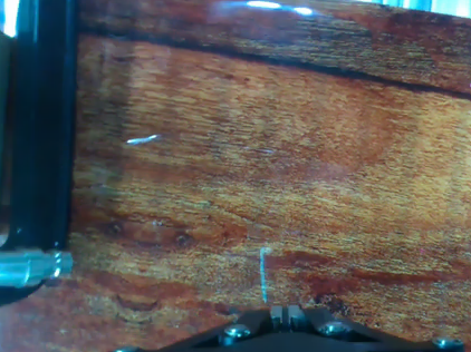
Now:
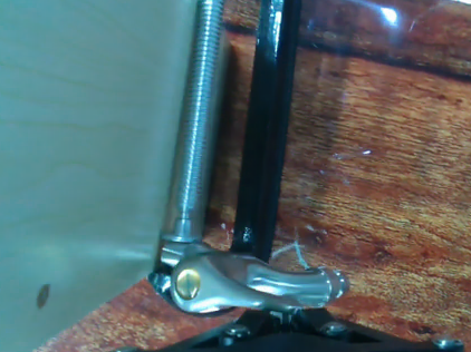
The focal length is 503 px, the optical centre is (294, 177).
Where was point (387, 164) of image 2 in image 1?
[182, 146]
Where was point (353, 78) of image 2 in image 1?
[139, 62]
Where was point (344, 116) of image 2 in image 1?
[133, 101]
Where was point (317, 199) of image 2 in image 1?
[113, 187]
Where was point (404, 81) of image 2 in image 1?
[191, 63]
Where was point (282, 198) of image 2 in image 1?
[76, 189]
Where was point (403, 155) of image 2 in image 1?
[197, 136]
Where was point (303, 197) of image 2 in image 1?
[97, 186]
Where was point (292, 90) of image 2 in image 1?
[79, 78]
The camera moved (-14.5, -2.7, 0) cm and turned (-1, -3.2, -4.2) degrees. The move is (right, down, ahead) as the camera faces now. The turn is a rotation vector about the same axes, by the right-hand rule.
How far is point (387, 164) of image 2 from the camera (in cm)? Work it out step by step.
Match in image 1: (182, 146)
Lens distortion: small
Corrected for the turn = (182, 146) rotated by (1, 3.2, 4.2) degrees = (214, 131)
Shift in x = 214 - 387 = -173 px
Pixels from centre = 214 - 294 = -80 px
Depth = (focal length × move right - pixels from centre × move ahead) / shift = (503 × (-14.5) - (-80) × 0) / (-173) = (-7293.5 - 0) / (-173) = -7293.5 / (-173) = 42.2 cm
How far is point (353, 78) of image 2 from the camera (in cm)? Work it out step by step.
Match in image 1: (139, 62)
Lens distortion: small
Corrected for the turn = (139, 62) rotated by (1, 3.2, 4.2) degrees = (178, 45)
Shift in x = 178 - 353 = -175 px
Pixels from centre = 178 - 294 = -116 px
Depth = (focal length × move right - pixels from centre × move ahead) / shift = (503 × (-14.5) - (-116) × 0) / (-175) = (-7293.5 - 0) / (-175) = -7293.5 / (-175) = 41.7 cm
